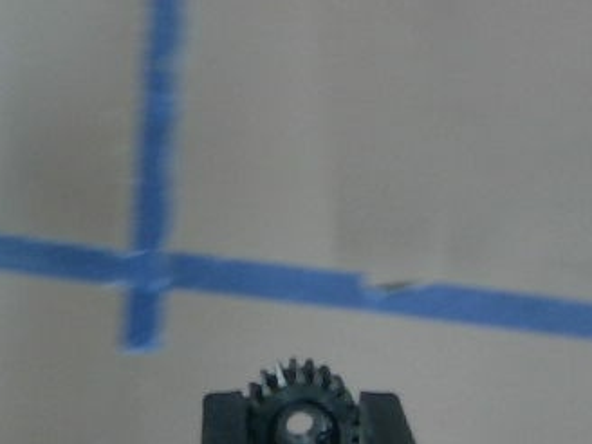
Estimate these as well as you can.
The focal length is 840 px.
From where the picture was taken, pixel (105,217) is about 8.2 inches away.
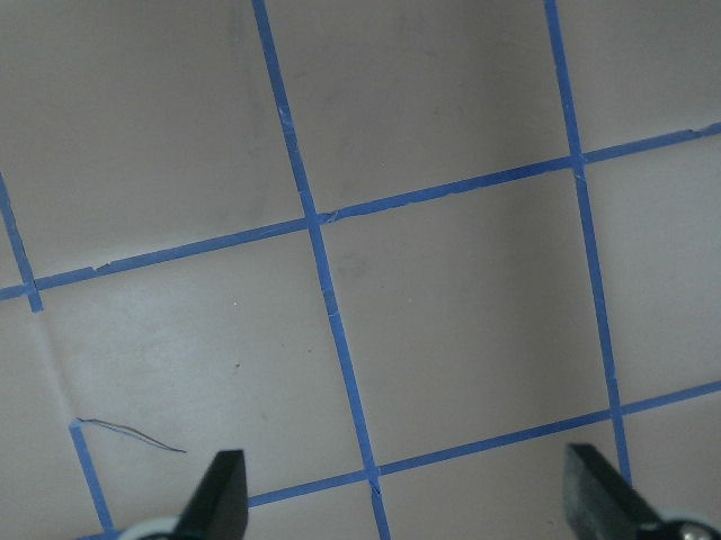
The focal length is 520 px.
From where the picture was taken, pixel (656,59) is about 17.8 inches away.
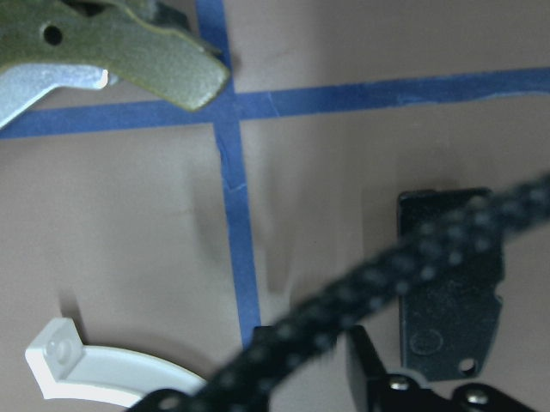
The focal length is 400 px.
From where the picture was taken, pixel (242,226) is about 6.6 inches away.
